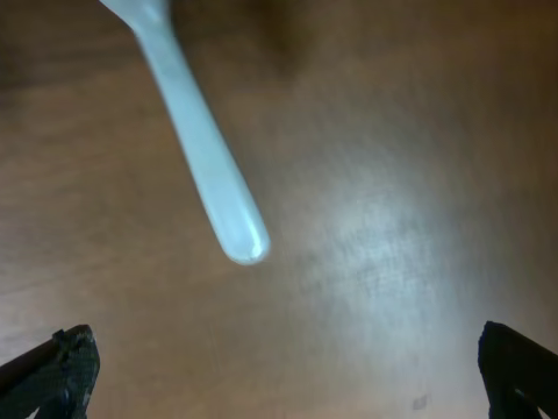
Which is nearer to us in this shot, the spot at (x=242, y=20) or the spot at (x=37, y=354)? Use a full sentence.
Comparing the spot at (x=242, y=20) and the spot at (x=37, y=354), the smaller distance from the camera belongs to the spot at (x=37, y=354).
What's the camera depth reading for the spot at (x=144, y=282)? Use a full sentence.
Measured from the camera, the spot at (x=144, y=282) is 18.0 cm away.
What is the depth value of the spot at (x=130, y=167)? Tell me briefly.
The depth of the spot at (x=130, y=167) is 15.4 cm.
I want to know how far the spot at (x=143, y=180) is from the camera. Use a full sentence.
The estimated depth of the spot at (x=143, y=180) from the camera is 15.7 cm.
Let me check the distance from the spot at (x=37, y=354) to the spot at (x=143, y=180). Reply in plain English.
Straight-line distance, the spot at (x=37, y=354) to the spot at (x=143, y=180): 9.2 cm.
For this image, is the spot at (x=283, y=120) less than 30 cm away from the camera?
yes
